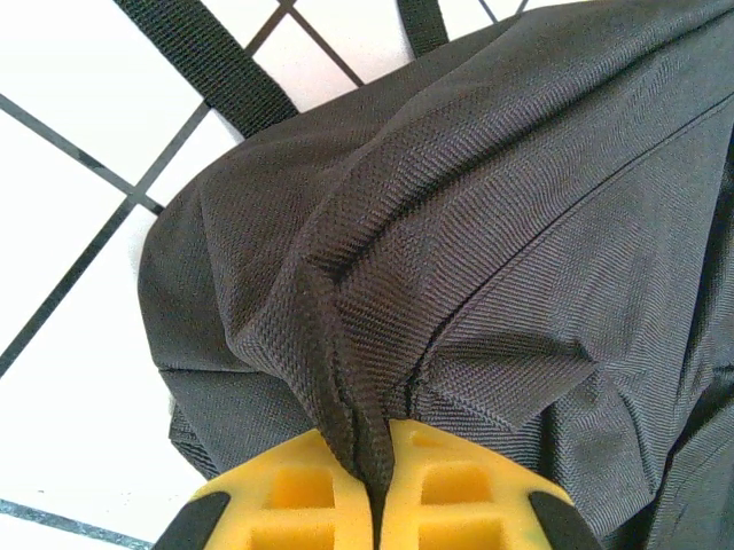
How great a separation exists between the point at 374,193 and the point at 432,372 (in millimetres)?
46

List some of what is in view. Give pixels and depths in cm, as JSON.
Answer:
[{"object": "flat webbing strap", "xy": [207, 63], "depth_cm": 16.5}]

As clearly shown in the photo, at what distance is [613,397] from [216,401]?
134 mm

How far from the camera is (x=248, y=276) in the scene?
0.345 feet

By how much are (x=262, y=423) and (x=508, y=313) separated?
74 millimetres

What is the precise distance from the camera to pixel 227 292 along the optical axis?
0.107 meters

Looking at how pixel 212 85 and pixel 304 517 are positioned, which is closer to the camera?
pixel 304 517

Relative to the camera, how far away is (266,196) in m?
0.120

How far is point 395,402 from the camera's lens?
0.103 meters

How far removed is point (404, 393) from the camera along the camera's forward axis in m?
0.105

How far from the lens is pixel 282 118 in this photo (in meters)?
0.180

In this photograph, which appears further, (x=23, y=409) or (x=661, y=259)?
(x=661, y=259)

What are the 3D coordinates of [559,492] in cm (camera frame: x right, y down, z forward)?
(2.8, 3.1, 6.4)

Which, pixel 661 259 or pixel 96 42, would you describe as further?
pixel 661 259

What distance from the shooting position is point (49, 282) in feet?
0.458

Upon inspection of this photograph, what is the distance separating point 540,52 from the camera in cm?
13.4

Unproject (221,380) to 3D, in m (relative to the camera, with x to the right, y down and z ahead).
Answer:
(-0.040, 0.029, 0.127)

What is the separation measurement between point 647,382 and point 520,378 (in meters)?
0.079
